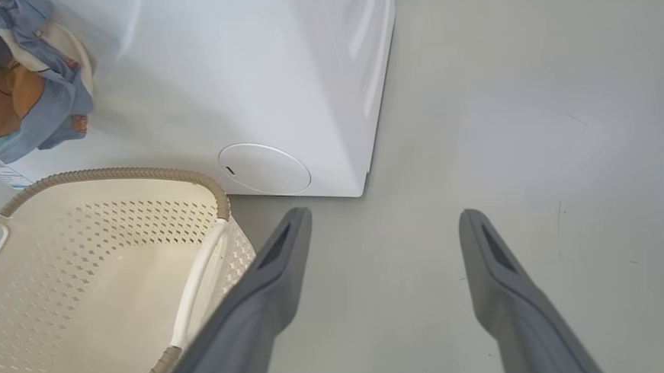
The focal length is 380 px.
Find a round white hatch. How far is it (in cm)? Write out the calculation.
Position in the image: (265, 168)
Edges: (221, 167), (309, 171)
Size in the image = √((309 - 221)² + (171 - 167)²) = 88 px
Real size ≈ 10.7 cm
Depth = focal length × real size / size in the image = 380 × 10.7 / 88 = 46.2 cm
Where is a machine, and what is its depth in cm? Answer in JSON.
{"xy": [229, 36], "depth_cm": 29.5}
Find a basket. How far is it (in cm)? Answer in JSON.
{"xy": [113, 176], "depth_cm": 40.6}
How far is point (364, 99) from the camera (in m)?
0.482
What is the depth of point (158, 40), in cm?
30.5
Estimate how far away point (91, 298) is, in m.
0.461
